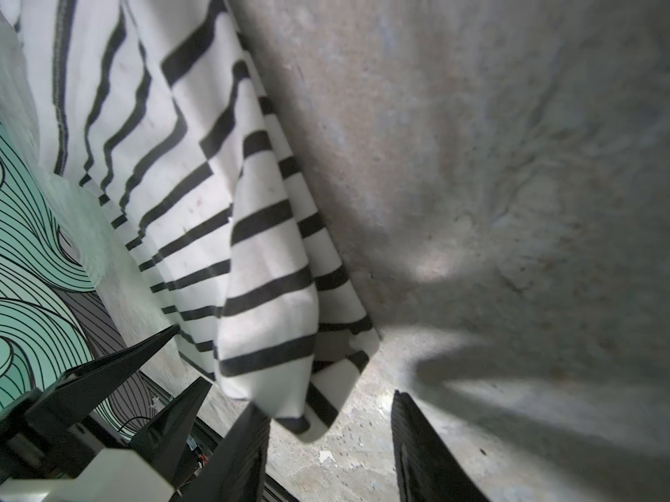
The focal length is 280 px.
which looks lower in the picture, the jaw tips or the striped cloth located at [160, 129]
the jaw tips
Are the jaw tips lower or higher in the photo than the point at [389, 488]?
higher
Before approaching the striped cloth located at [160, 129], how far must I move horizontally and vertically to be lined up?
left: 60 mm, then up: 78 mm
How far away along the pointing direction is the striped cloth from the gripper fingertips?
approximately 47 mm
